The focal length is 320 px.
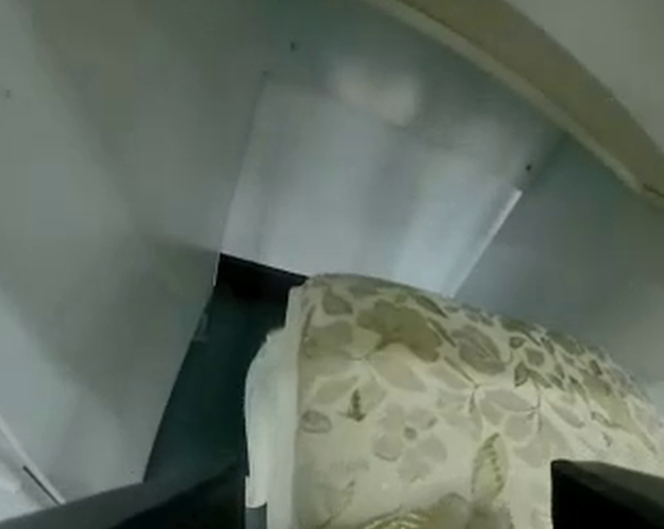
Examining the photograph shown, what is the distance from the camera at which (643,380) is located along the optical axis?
0.280 metres

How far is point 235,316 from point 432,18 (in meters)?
0.669

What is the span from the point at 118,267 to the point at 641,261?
0.631 m

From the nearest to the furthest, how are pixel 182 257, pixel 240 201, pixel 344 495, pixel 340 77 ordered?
pixel 344 495 → pixel 182 257 → pixel 340 77 → pixel 240 201

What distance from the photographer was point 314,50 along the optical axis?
518 mm

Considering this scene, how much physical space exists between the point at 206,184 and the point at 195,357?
339 millimetres

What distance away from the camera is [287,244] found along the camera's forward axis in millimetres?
749

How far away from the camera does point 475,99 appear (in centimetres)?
54.6

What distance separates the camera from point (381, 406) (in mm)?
123

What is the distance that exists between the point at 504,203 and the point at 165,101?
671 millimetres

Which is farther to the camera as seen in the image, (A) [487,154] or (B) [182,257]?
(A) [487,154]

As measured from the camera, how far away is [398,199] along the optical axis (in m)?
0.680

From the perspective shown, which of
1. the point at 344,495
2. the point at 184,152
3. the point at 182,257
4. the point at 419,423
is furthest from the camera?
the point at 182,257

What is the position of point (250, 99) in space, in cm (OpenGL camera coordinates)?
(-14.0, 27.3, -52.3)

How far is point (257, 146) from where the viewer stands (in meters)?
0.625

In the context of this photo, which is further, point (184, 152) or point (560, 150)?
point (560, 150)

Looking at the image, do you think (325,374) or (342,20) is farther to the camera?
(342,20)

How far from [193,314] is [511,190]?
28.15 inches

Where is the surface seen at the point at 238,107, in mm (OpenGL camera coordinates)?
(-145, 235, -476)

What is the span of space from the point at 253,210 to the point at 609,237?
2.236 ft

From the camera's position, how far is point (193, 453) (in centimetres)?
46.6

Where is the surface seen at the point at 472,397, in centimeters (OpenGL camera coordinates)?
(6.6, -6.3, -13.4)

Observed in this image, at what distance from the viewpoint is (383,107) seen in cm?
57.3
